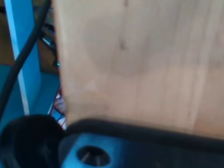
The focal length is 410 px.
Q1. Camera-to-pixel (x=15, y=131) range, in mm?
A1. 152 mm

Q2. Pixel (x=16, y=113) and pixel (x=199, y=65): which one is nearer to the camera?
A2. pixel (x=199, y=65)

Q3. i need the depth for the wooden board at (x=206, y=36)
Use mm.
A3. 108 mm

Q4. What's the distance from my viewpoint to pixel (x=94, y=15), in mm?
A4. 111 mm

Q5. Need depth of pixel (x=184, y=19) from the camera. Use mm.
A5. 106 mm

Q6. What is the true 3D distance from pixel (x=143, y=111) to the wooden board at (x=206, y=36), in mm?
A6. 35 mm

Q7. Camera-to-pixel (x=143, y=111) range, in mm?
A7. 131 mm

